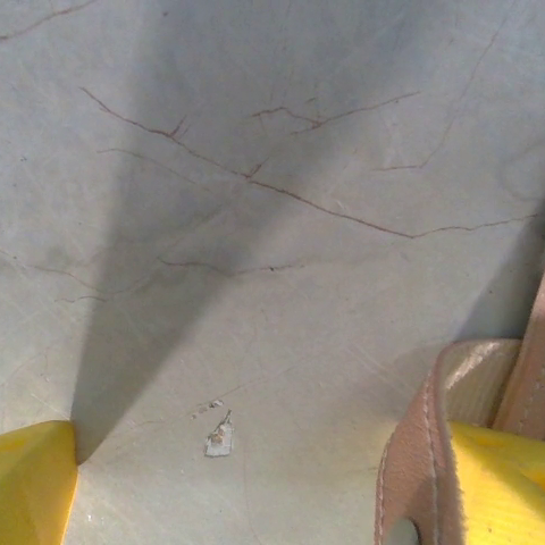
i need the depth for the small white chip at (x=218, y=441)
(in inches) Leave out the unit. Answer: 3.6
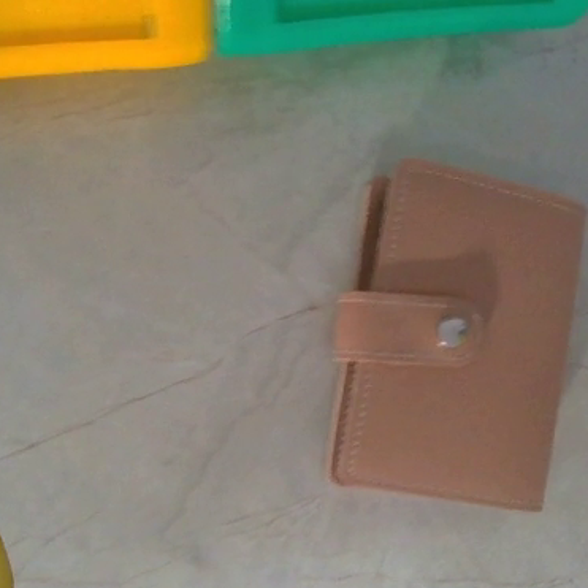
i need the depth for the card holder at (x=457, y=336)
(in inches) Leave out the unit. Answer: 7.6
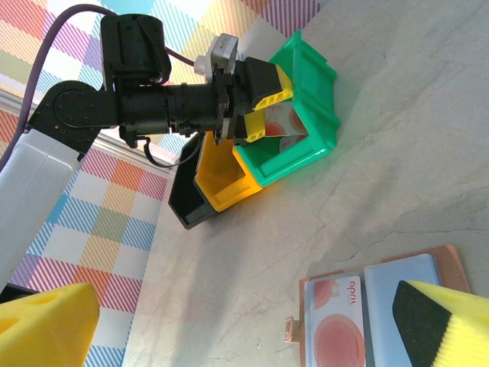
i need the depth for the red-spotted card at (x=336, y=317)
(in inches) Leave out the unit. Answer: 10.5
